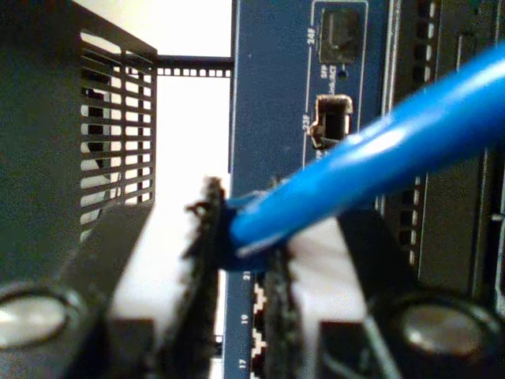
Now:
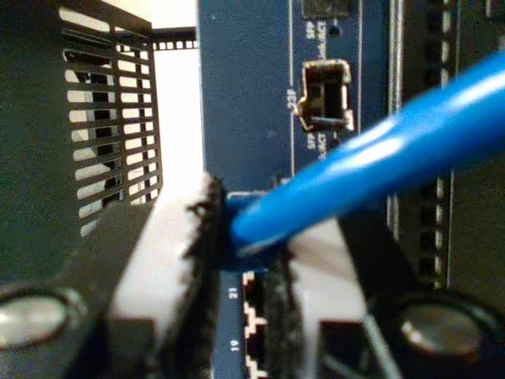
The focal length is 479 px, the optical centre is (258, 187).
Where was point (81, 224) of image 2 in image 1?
[81, 230]
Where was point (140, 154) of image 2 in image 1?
[135, 170]
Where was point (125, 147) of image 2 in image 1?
[125, 162]
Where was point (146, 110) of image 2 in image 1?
[145, 129]
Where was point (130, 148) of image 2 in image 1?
[128, 164]
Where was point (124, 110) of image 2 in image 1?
[126, 128]
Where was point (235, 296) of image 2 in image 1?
[247, 278]
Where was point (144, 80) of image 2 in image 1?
[145, 102]
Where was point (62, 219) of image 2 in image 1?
[65, 223]
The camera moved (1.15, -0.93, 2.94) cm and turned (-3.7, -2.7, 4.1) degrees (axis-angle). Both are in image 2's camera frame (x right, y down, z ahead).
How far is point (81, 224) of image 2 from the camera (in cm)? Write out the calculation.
Same point in image 1: (81, 230)
Lens distortion: small
Corrected for the turn = (81, 230) rotated by (3.7, 2.7, -4.1) degrees = (109, 210)
Parallax in x = 109 - 81 = 28 px
Pixels from centre = 109 - 258 = -149 px
Depth = (focal length × move right - pixels from centre × move ahead) / parallax = (479 × 1.15 - (-149) × 2.94) / 28 = (550.85 - (-438.06)) / 28 = 988.91 / 28 = 35.3 cm
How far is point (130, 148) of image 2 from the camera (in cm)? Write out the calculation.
Same point in image 1: (128, 164)
Lens distortion: small
Corrected for the turn = (128, 164) rotated by (3.7, 2.7, -4.1) degrees = (149, 142)
Parallax in x = 149 - 130 = 19 px
Pixels from centre = 149 - 258 = -109 px
Depth = (focal length × move right - pixels from centre × move ahead) / parallax = (479 × 1.15 - (-109) × 2.94) / 19 = (550.85 - (-320.46)) / 19 = 871.31 / 19 = 45.9 cm
